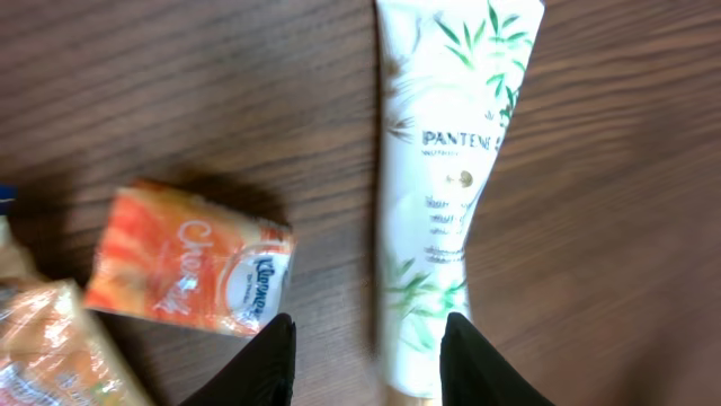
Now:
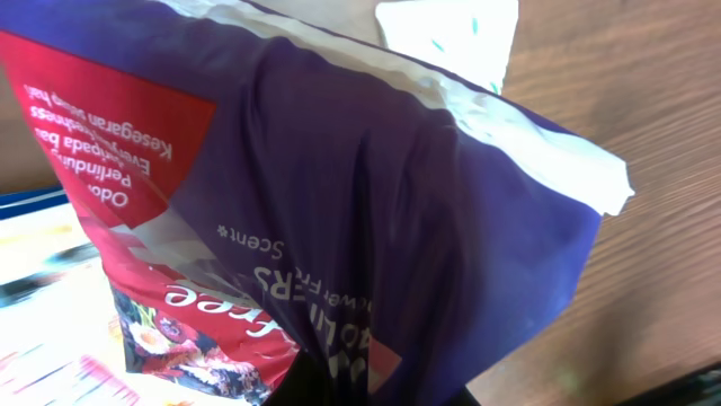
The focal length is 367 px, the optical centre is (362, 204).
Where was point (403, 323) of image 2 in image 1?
moved
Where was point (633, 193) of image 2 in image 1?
hidden
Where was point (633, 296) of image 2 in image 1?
[664, 343]
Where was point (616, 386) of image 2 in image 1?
out of view
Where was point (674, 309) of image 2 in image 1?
[704, 358]
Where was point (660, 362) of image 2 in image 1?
out of view
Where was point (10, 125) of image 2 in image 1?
out of view
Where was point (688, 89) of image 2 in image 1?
out of view
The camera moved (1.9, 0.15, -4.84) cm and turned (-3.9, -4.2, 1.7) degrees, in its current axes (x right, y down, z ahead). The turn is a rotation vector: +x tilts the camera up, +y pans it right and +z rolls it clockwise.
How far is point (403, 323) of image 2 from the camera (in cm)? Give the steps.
In image 1: it moved, so can't triangulate
Depth ≈ 7.6 cm
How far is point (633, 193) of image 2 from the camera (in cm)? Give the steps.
In image 1: hidden, so can't triangulate
Depth ≈ 28.0 cm
